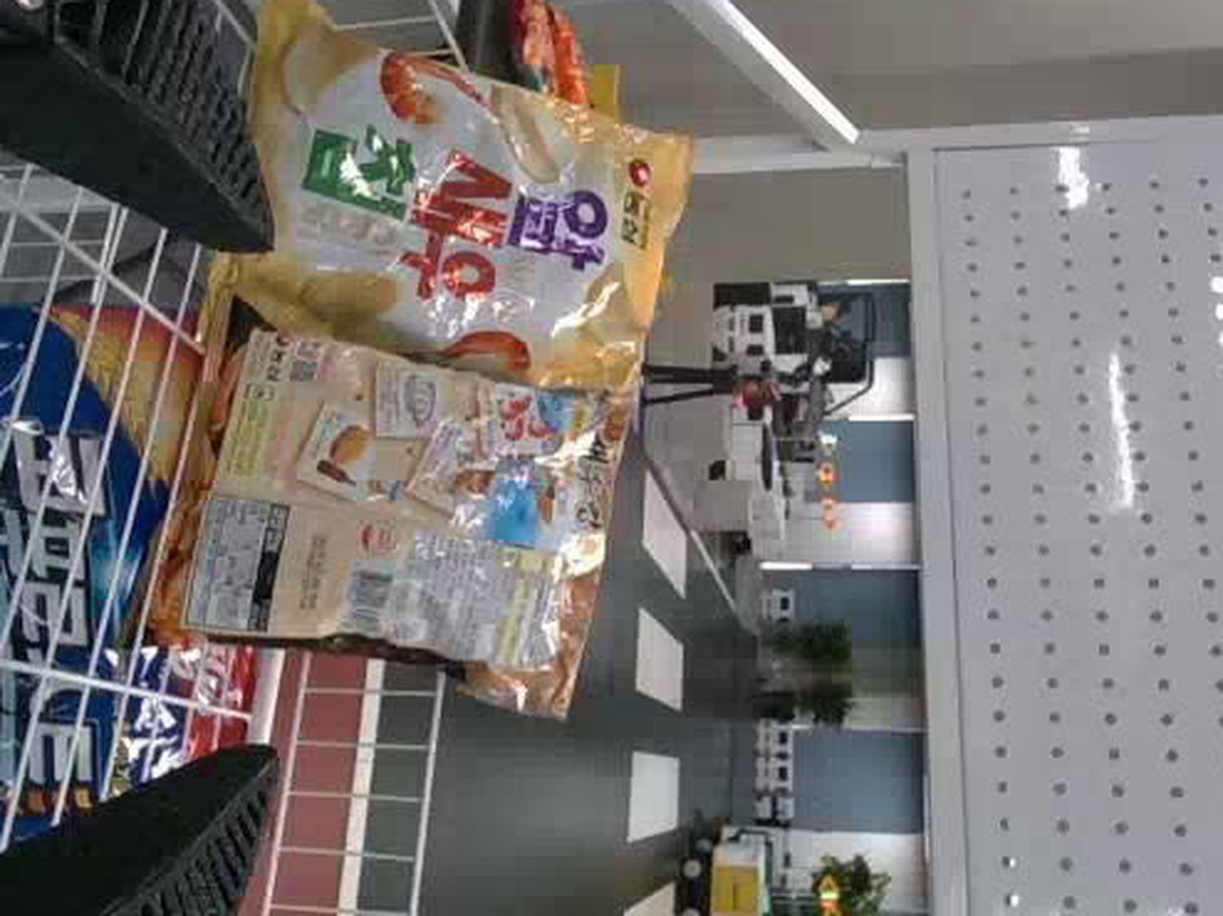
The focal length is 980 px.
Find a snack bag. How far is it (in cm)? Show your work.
Location: (469, 221)
Opposite edges: (408, 351), (480, 80)
Apparent size = sqrt((480 - 408)^2 + (351 - 80)^2) = 280 px
True size ≈ 15.1 cm
Depth = focal length * true size / apparent size = 980 * 15.1 / 280 = 52.9 cm
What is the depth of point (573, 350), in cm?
52.8
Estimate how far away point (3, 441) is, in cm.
41.9
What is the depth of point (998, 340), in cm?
51.3
